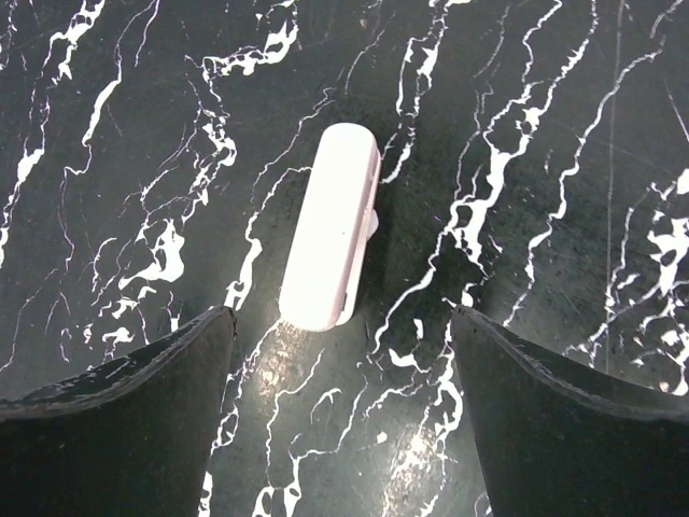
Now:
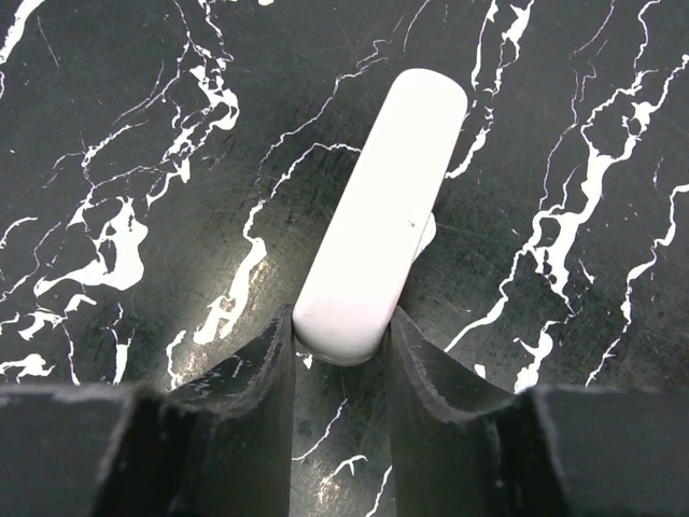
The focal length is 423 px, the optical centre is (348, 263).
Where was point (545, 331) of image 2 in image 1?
[466, 291]
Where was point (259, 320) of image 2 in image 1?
[261, 296]
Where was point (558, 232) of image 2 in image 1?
[470, 215]
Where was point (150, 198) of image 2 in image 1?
[184, 218]
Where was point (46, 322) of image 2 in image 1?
[127, 306]
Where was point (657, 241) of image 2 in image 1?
[551, 216]
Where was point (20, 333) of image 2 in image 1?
[113, 314]
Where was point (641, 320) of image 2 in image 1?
[542, 278]
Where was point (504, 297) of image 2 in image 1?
[432, 268]
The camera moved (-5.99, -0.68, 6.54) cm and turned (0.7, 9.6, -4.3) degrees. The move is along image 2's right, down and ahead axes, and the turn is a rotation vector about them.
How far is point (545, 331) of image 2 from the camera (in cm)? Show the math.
In image 1: (466, 291)
Lens distortion: small
With the camera's turn undone = (466, 291) rotated by (-0.7, -9.6, 4.3) degrees = (390, 301)
Shift in x = 390 - 545 = -155 px
Pixels from centre = 390 - 348 = 42 px
Depth = (focal length * move right - pixels from centre * move ahead) / shift = (423 * (-5.99) - 42 * 6.54) / (-155) = (-2533.77 - 274.68) / (-155) = -2808.45 / (-155) = 18.1 cm
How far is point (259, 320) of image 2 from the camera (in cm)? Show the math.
In image 1: (261, 296)
Lens distortion: small
With the camera's turn undone = (261, 296) rotated by (-0.7, -9.6, 4.3) degrees = (181, 293)
Shift in x = 181 - 259 = -78 px
Pixels from centre = 181 - 348 = -167 px
Depth = (focal length * move right - pixels from centre * move ahead) / shift = (423 * (-5.99) - (-167) * 6.54) / (-78) = (-2533.77 - (-1092.18)) / (-78) = -1441.59 / (-78) = 18.5 cm
